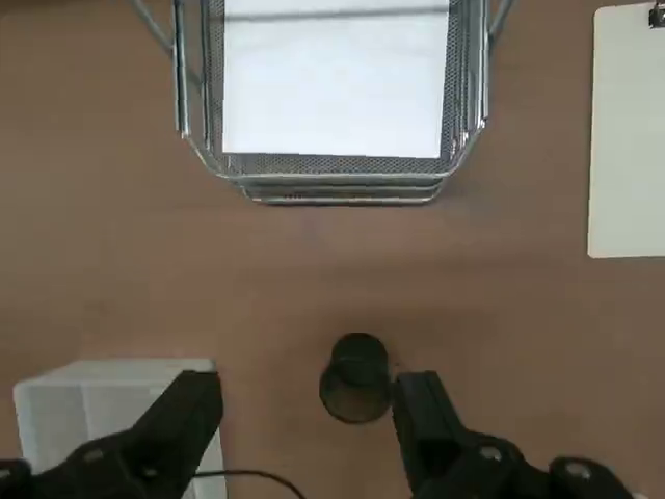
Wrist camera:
Relative to the camera, the spot at x=602, y=258 sits at a depth of 528 mm.
Out of the spot at x=89, y=204 and the spot at x=382, y=80, closest to the camera is the spot at x=382, y=80.
Comparing the spot at x=605, y=241 and the spot at x=220, y=90, the smaller distance from the camera belongs to the spot at x=220, y=90.
The z-distance from the camera to the spot at x=299, y=330 is 581 mm.
